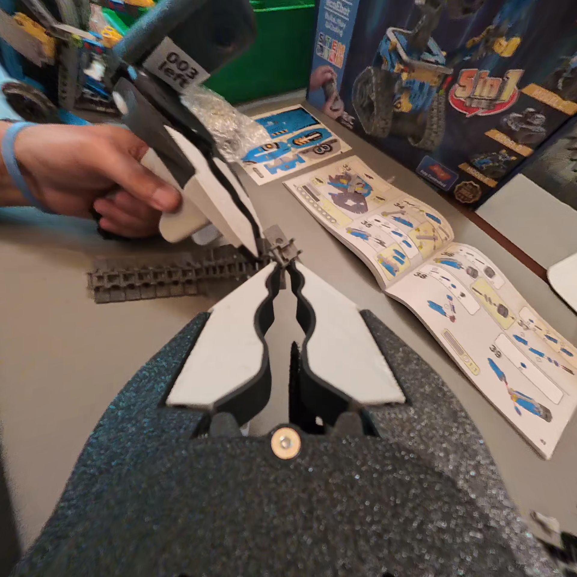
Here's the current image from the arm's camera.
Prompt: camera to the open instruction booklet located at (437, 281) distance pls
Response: 25.3 centimeters

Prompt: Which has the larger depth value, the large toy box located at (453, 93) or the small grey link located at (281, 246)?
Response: The large toy box

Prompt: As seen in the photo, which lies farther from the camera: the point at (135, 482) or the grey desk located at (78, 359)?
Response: The grey desk located at (78, 359)

